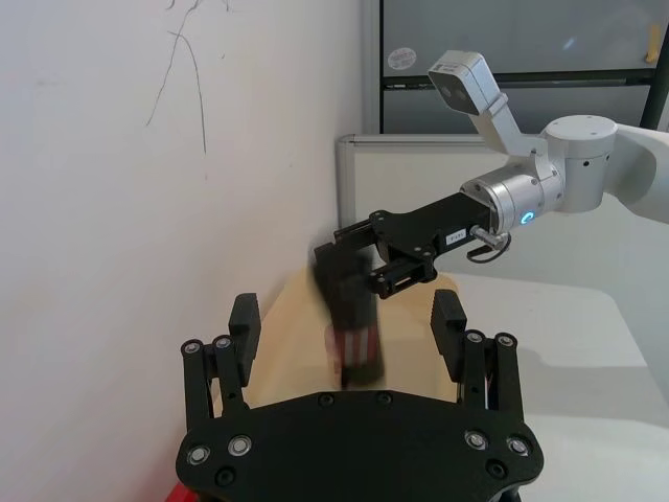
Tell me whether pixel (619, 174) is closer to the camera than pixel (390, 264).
no
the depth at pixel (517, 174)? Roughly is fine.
about 36 cm
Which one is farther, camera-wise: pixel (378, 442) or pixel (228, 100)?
pixel (228, 100)
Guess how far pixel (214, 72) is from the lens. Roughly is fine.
about 43 cm
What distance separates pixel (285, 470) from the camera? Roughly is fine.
about 10 cm
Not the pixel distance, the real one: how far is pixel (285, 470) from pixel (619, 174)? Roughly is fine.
about 41 cm
